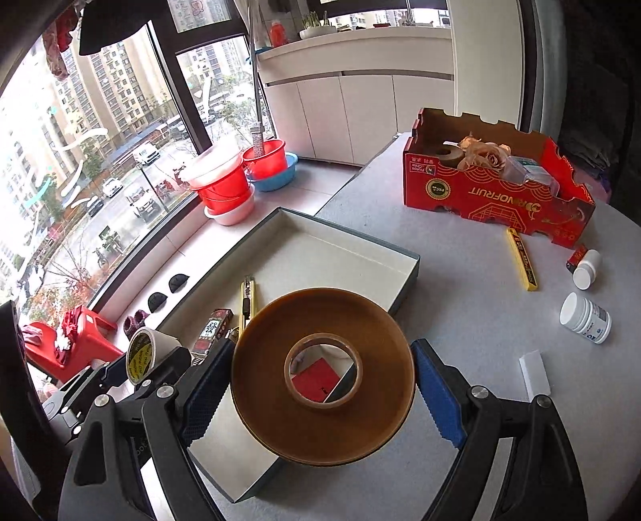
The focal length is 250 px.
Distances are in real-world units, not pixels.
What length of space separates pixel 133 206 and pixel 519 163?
1.652 m

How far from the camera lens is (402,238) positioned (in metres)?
0.298

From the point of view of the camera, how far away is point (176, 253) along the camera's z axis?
1289mm

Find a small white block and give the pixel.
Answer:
(534, 373)

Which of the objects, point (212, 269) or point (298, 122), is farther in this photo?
point (298, 122)

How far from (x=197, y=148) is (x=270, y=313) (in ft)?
5.012

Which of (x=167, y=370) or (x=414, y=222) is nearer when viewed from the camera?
(x=167, y=370)

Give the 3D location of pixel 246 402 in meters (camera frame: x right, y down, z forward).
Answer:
(-0.033, 0.056, 0.093)

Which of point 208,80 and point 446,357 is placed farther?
point 208,80

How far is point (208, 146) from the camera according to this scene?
4.049ft

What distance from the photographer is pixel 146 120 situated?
912 mm

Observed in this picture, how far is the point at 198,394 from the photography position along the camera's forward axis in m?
0.071

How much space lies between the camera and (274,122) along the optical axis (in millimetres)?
1402

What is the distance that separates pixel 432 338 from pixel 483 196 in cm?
19.5

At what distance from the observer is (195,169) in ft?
3.315

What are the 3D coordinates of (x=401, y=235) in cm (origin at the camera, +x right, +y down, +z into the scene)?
(10.0, -5.0, 30.2)

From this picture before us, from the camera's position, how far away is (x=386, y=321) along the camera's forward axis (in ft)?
0.360

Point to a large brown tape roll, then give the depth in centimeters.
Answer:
(324, 377), 20.0 centimeters

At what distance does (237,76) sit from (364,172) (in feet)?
4.779
